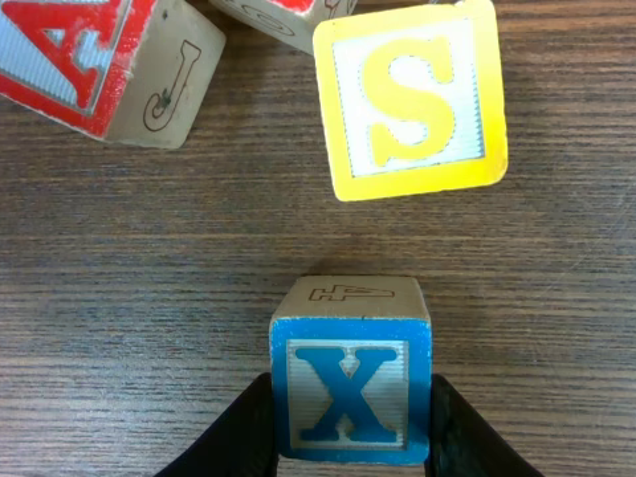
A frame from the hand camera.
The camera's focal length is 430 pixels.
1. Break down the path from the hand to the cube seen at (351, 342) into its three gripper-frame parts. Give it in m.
0.000 meters to the right, 0.020 meters up and 0.007 meters back in the hand's frame.
